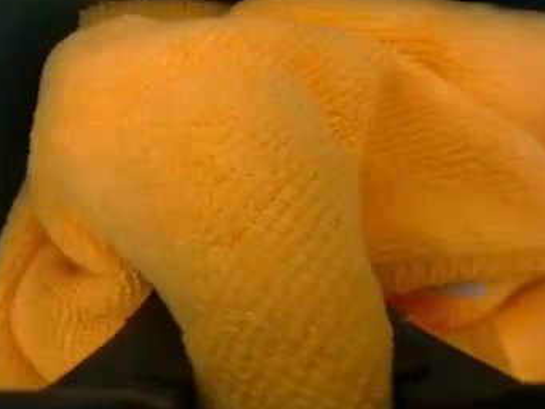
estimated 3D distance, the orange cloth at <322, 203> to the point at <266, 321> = 2 cm
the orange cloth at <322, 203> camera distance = 8 cm
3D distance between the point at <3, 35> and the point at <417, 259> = 11 cm
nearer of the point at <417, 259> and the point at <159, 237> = The point at <159, 237>
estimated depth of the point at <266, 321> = 7 cm
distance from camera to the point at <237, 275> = 7 cm
